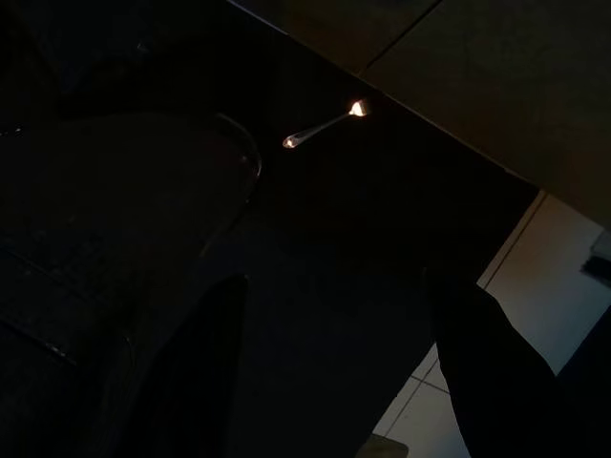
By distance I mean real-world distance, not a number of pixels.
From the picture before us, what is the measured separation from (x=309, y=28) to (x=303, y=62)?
14.2cm

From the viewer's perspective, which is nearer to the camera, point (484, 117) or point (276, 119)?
point (484, 117)

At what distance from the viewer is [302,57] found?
55.9 centimetres

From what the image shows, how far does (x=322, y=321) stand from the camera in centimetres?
63.1

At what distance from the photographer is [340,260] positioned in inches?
24.22

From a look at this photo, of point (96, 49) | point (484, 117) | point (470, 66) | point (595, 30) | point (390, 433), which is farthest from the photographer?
point (390, 433)

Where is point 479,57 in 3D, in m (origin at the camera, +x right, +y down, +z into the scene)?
(0.124, -0.118, 0.277)

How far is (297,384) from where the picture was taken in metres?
0.647

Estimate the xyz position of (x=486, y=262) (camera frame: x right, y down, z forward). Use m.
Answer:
(0.297, 0.066, 0.637)

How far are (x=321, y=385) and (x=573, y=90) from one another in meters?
0.559

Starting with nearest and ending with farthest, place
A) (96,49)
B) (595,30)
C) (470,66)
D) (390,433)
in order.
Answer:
(595,30) → (470,66) → (96,49) → (390,433)

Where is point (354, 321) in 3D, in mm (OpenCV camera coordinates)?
(79, 161, 635)

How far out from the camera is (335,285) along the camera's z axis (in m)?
0.622

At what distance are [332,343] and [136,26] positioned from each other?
563 millimetres

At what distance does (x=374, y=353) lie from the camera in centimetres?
64.9

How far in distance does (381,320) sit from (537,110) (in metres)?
0.421

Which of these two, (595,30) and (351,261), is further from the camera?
(351,261)

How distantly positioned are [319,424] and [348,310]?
0.212 meters

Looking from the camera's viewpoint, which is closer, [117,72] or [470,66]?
[470,66]

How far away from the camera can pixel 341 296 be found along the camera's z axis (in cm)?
62.6

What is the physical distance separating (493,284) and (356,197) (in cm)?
28.3

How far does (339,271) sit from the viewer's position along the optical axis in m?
0.618

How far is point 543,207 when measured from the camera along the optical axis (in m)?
0.632
